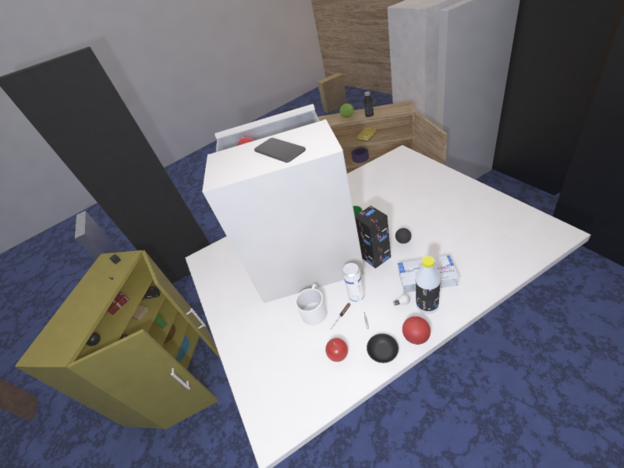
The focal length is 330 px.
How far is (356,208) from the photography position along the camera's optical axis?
1.262 meters

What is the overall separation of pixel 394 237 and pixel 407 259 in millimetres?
117

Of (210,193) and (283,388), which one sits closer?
(210,193)

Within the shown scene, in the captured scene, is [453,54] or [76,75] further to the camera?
[453,54]

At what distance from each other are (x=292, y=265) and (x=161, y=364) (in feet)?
2.590

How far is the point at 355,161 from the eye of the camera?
84.91 inches

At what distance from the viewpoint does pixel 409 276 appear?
1.019 m

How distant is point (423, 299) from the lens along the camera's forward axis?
36.04 inches

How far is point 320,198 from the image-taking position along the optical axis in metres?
0.882

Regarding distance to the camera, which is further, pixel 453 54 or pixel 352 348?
pixel 453 54

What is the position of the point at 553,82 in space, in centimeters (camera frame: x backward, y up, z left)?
(-185.2, 85.6, -136.2)

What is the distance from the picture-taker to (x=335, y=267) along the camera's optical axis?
106.9cm

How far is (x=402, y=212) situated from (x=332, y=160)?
0.578m

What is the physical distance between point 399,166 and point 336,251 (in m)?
0.707

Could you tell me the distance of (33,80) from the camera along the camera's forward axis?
1475 millimetres

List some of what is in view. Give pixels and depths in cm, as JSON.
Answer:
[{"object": "bottle", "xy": [427, 286], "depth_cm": 87.0}, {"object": "phone", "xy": [280, 150], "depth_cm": 86.1}, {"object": "can", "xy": [353, 281], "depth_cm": 97.0}, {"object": "box", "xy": [374, 235], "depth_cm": 102.6}]

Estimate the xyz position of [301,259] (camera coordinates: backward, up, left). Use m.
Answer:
(-1.017, -0.079, 0.033)

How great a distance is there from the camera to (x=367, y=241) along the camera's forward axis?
3.460ft
